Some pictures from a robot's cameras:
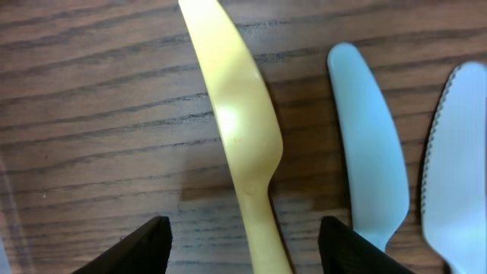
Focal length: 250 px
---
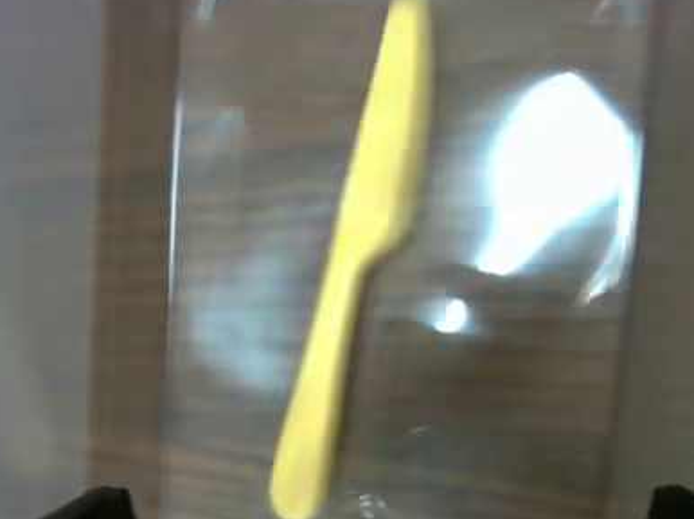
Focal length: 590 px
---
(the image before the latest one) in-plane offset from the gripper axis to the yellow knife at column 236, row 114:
Left 0.2 cm, then up 3.9 cm.
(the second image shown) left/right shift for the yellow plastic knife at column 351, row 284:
Left 1.1 cm.
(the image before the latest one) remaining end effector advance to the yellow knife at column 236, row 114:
1.9 cm.
